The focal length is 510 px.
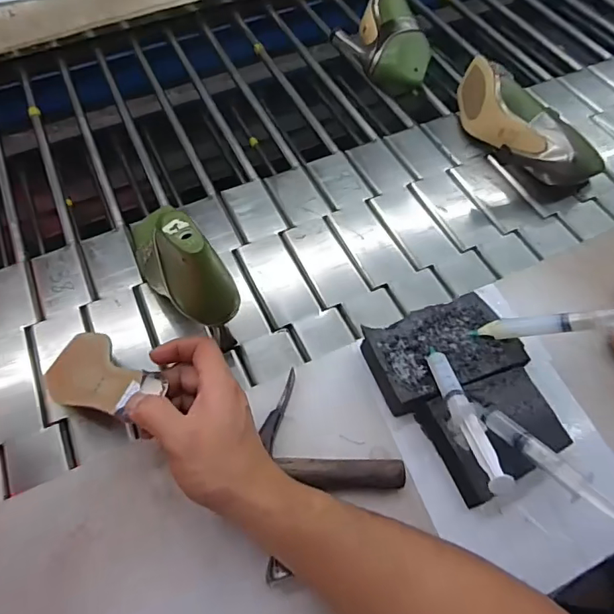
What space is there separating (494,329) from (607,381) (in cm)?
12.4

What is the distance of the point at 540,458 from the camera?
403mm

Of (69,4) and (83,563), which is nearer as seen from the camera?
(83,563)

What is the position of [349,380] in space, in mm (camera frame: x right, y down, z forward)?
(39, 70, 494)

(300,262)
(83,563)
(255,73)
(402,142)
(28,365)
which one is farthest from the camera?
(255,73)

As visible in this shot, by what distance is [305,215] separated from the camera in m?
0.67

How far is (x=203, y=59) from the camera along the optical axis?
90.9 centimetres

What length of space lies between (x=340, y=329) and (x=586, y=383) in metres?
0.24

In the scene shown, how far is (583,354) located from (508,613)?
269 millimetres

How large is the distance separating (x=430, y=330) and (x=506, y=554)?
19.1 centimetres

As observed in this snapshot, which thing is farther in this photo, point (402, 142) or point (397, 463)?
point (402, 142)

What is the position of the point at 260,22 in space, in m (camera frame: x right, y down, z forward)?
(-0.086, -0.525, 0.918)

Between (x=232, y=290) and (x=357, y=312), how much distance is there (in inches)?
6.80

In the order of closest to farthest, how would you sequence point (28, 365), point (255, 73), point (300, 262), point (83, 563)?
point (83, 563), point (28, 365), point (300, 262), point (255, 73)

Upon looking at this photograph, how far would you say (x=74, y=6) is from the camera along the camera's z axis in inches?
32.46

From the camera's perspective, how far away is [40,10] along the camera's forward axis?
2.684 feet

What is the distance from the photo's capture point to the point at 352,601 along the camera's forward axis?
352 mm

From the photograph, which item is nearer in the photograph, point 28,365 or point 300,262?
point 28,365

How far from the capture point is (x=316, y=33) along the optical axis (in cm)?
92.1

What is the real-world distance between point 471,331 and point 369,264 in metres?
0.18

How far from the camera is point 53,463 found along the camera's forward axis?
1.631ft

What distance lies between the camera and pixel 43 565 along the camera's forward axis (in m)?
0.40

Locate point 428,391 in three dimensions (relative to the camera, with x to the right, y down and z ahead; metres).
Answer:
(0.104, 0.073, 0.453)
